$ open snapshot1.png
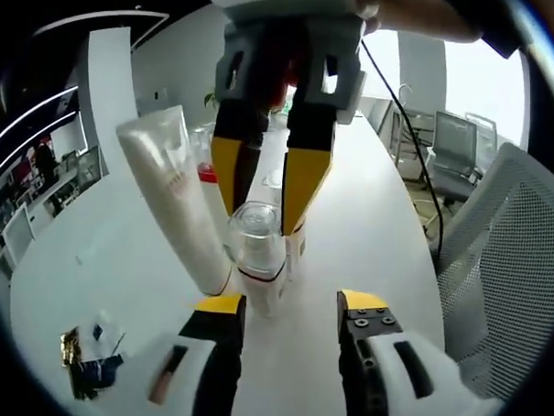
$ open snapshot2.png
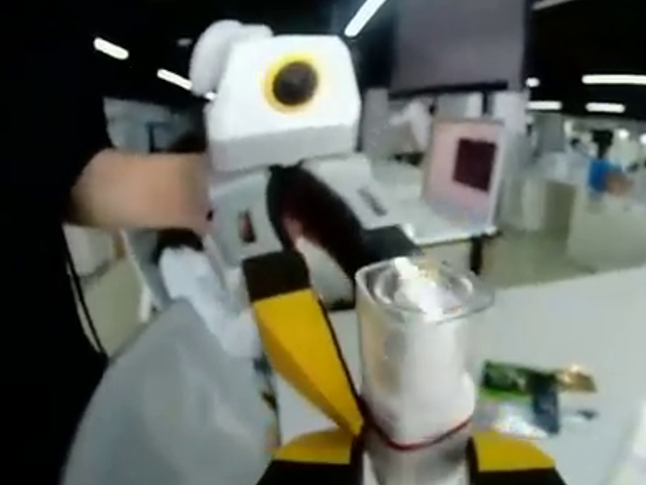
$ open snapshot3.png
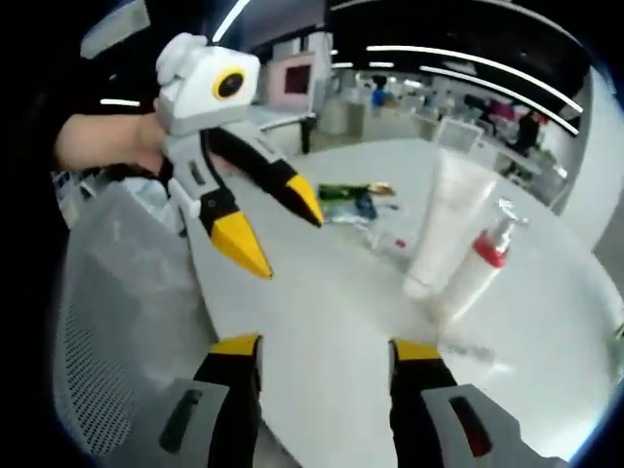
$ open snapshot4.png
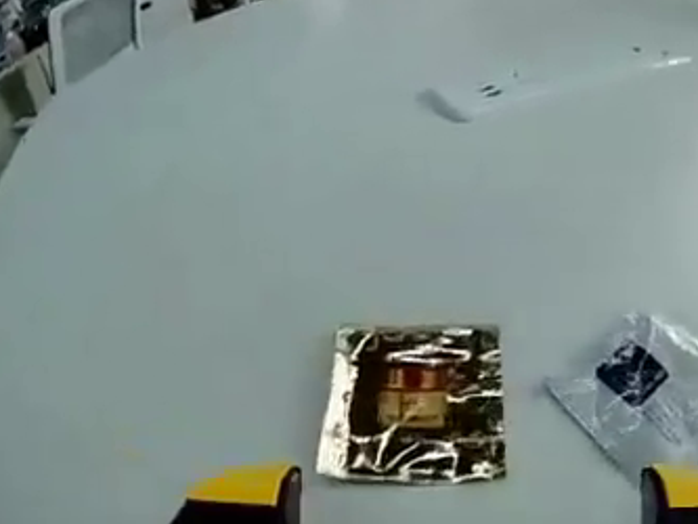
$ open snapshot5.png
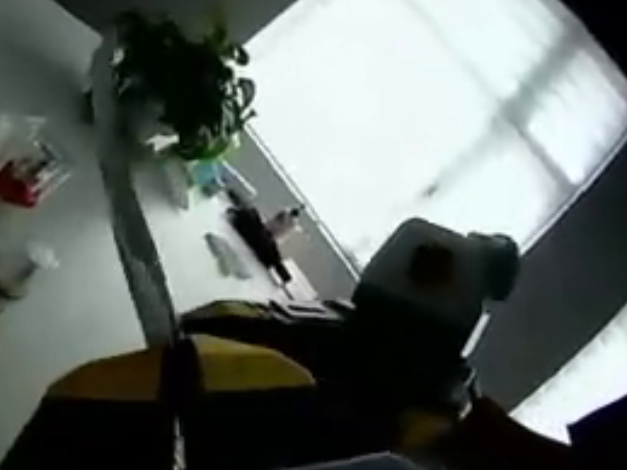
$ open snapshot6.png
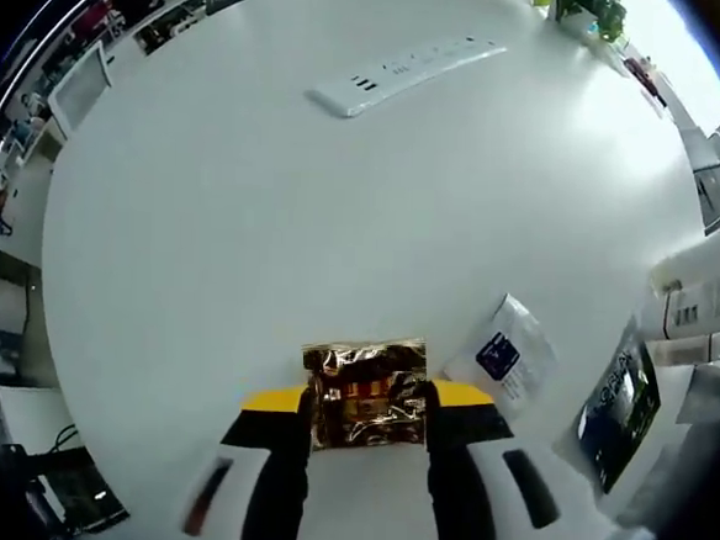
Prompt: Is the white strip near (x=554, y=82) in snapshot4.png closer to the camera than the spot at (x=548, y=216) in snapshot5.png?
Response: yes

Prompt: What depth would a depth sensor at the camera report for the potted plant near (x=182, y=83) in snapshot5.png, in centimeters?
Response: about 102.0 centimetres

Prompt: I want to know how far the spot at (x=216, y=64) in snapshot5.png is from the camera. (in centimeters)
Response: about 105.3 centimetres

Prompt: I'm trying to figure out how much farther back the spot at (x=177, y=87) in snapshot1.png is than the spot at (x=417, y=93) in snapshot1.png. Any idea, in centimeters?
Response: about 82.9 centimetres

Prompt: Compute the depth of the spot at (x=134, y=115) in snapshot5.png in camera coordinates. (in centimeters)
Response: about 102.5 centimetres

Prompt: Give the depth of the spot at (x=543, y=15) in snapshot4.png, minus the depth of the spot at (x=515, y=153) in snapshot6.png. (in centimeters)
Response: 25.0 centimetres

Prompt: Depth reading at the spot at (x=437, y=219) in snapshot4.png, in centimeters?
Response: about 21.0 centimetres

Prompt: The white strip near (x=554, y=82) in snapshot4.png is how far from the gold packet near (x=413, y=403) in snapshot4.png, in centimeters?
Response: about 27.0 centimetres

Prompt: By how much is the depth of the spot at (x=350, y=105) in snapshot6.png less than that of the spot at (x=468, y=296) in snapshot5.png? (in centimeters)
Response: 9.8 centimetres

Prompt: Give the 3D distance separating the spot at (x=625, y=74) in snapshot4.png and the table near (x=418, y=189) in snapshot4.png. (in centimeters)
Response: about 23.2 centimetres

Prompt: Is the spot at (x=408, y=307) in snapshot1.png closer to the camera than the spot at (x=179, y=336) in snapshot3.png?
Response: yes

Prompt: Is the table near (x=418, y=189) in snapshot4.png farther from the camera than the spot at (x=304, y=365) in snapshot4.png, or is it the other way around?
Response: the table near (x=418, y=189) in snapshot4.png

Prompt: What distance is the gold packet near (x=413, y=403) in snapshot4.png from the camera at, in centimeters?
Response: about 15.0 centimetres

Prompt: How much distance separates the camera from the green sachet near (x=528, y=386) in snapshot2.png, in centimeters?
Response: about 40.2 centimetres

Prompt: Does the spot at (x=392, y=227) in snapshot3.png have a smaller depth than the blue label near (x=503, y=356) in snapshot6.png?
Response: no

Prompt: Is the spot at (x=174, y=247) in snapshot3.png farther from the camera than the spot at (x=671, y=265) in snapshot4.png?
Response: yes

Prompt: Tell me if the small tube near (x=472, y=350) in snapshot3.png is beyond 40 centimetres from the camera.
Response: no

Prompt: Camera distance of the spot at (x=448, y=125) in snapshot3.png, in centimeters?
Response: about 125.7 centimetres

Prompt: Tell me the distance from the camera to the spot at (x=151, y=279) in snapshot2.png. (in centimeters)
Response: about 81.0 centimetres

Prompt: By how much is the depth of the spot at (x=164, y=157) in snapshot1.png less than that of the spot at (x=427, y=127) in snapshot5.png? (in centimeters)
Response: 239.0 centimetres

